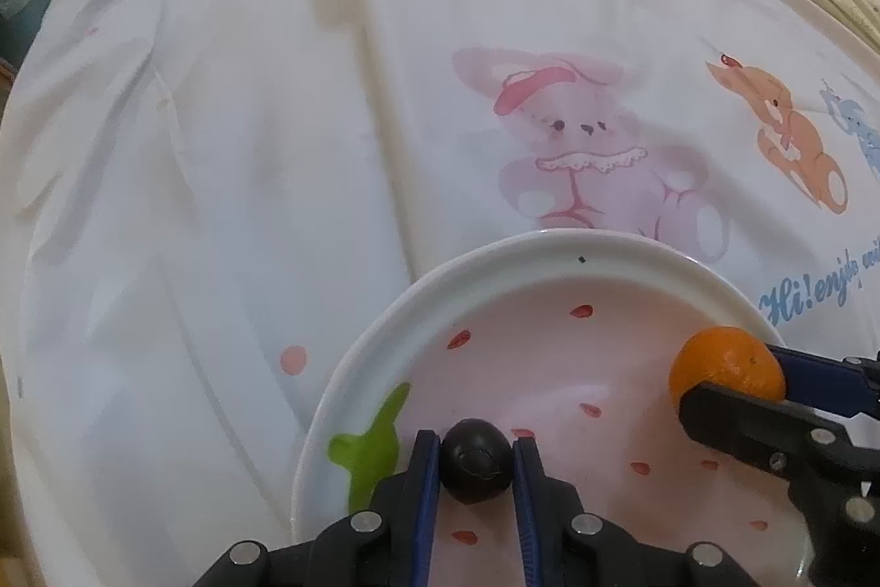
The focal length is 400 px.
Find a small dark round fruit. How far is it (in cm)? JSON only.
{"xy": [477, 452], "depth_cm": 11.6}
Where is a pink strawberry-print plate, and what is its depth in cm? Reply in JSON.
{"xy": [549, 335], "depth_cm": 14.1}
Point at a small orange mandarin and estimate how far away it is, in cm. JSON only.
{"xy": [723, 355], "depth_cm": 10.9}
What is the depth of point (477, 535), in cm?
12.6
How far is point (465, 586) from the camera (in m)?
0.119
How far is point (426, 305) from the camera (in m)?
0.124
